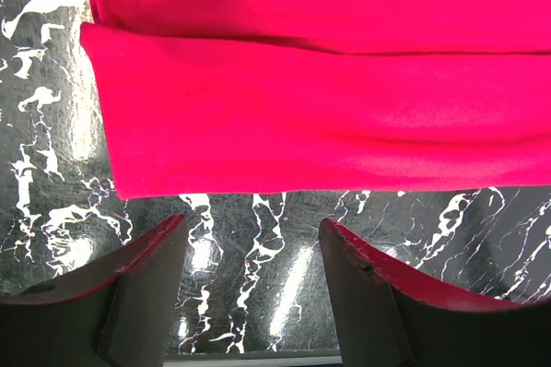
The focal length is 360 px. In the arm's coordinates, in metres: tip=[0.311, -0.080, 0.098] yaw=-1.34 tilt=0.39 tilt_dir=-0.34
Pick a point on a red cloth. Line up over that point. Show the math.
Red cloth: pixel (254, 73)
Where the gripper would land: (225, 144)
Error right in the picture ≈ 0.017 m
Error up in the picture ≈ 0.041 m
Picture right, in the arm's axes = (cos(yaw), sin(yaw)) = (cos(-1.34), sin(-1.34)) = (0.229, -0.973)
Picture up, in the arm's axes = (-sin(yaw), cos(yaw)) = (0.973, 0.229)
Move = error right × picture right + error up × picture up = 0.017 × (0.229, -0.973) + 0.041 × (0.973, 0.229) = (0.044, -0.007) m
Goal = tip + move = (0.311, -0.080) + (0.044, -0.007) = (0.355, -0.087) m
Length of the move = √(0.044² + (-0.007)²) = 0.045 m
Already lined up (within 0.02 m)? 0.045 ≥ 0.02, so no
